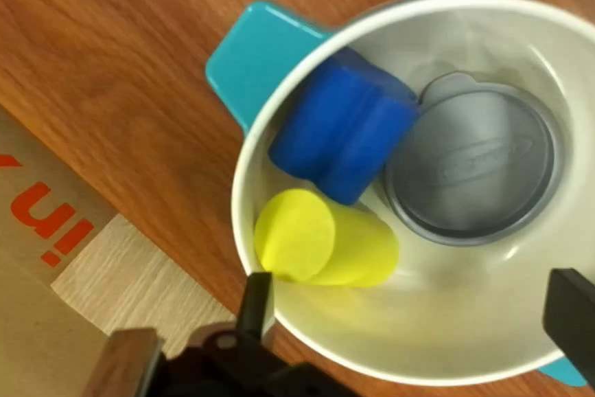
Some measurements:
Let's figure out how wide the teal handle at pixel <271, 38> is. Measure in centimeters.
1.8 centimeters
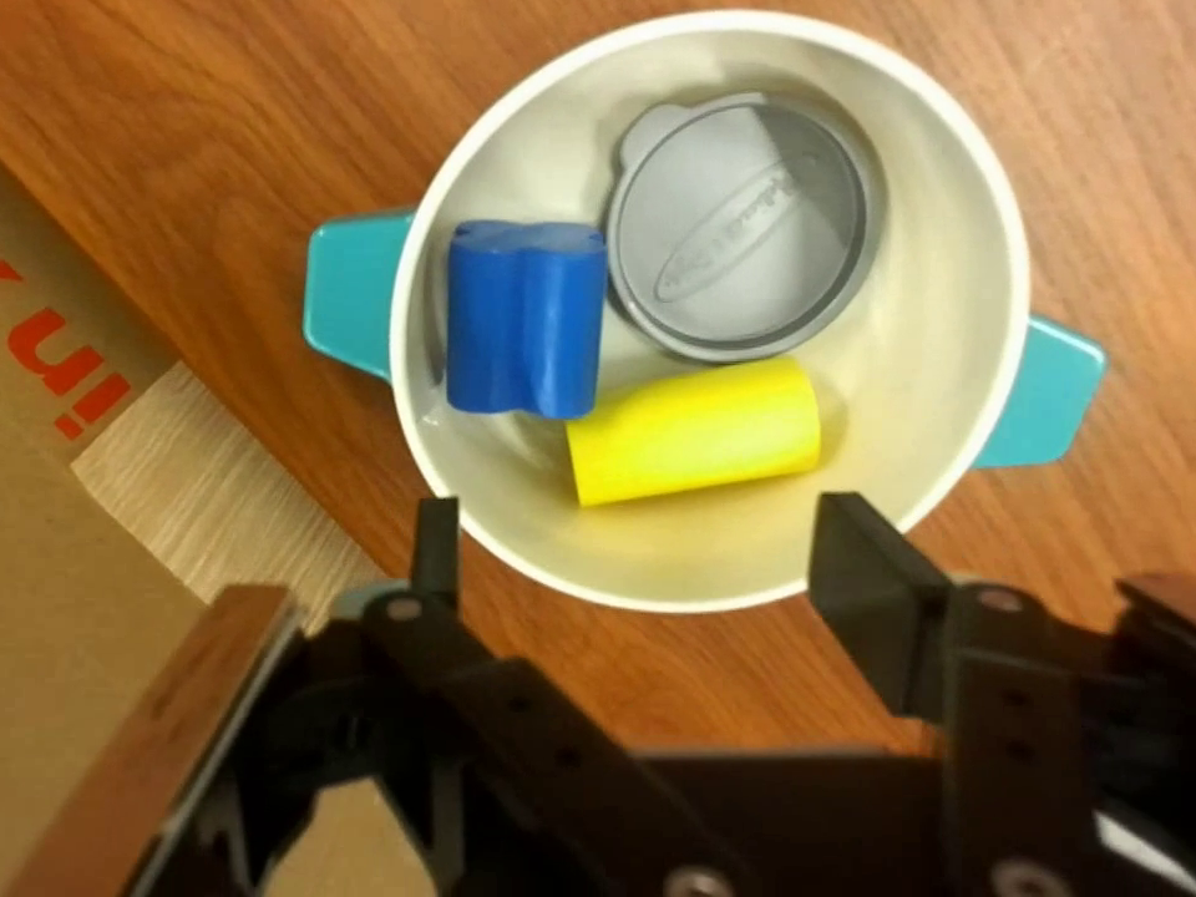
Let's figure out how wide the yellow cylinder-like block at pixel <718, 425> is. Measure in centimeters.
2.9 centimeters
